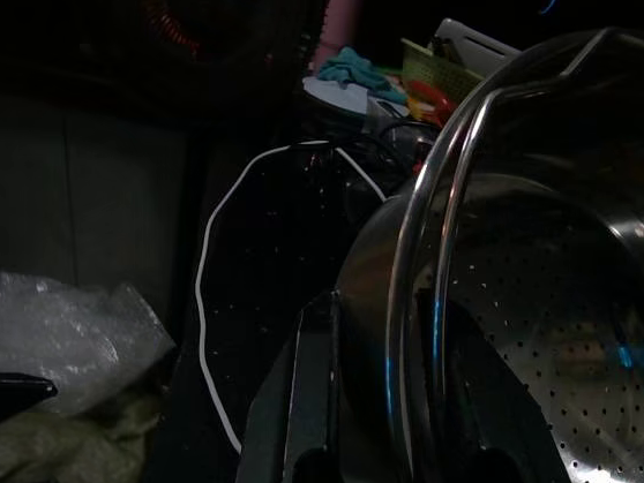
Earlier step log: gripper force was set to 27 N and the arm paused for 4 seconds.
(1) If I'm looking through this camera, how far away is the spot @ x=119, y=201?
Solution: Maybe 84.8 cm.
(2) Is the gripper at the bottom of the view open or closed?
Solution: Open, around the metal rim
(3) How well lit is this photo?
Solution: The photo is dim, with much of the scene in deep shadow.
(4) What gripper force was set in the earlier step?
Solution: The gripper force was set to 27 N.
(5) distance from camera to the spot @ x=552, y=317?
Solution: Close to 17.6 cm.
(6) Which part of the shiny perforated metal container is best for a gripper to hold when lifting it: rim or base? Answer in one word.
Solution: Rim
